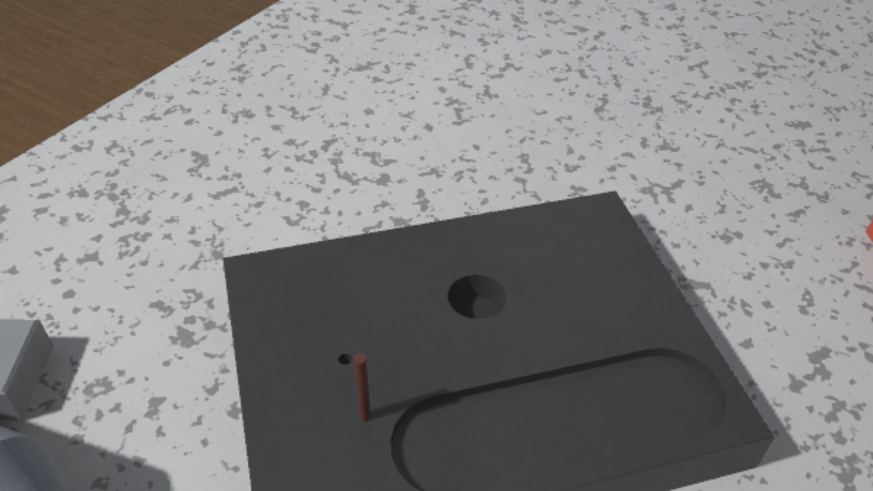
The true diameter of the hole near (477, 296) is 27 mm.
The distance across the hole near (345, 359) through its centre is 6 mm.
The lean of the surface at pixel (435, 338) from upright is 90 degrees.
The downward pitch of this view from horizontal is 44 degrees.
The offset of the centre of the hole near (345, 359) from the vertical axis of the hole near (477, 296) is 68 mm.
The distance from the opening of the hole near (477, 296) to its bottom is 15 mm.
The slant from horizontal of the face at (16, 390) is 89 degrees.
